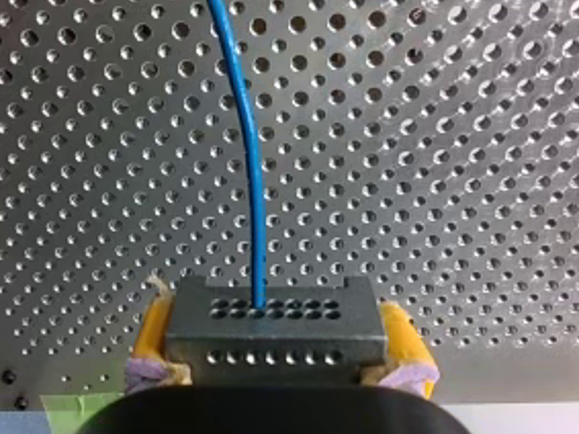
Where along the depth axis is the spot at pixel (x=66, y=50), counting from the camera?
A) 325 mm
B) 205 mm
Answer: A
The spot at pixel (x=432, y=197) further away than the spot at pixel (x=144, y=50)?
A) Yes
B) No
Answer: A
I need the actual distance from the spot at pixel (x=64, y=29) to the spot at pixel (x=66, y=50), not the on-screen one.
A) 22 mm
B) 10 mm
Answer: B
Which is closer to where the photo was taken from, the spot at pixel (x=543, y=252) or the spot at pixel (x=193, y=89)?
A) the spot at pixel (x=193, y=89)
B) the spot at pixel (x=543, y=252)
Answer: A
What distance is the spot at pixel (x=64, y=29) from the camera at?
A) 461 mm
B) 320 mm
Answer: B
How much distance separates the camera from the spot at pixel (x=97, y=103)?
A) 342 mm
B) 1016 mm
C) 198 mm
D) 589 mm
Answer: A
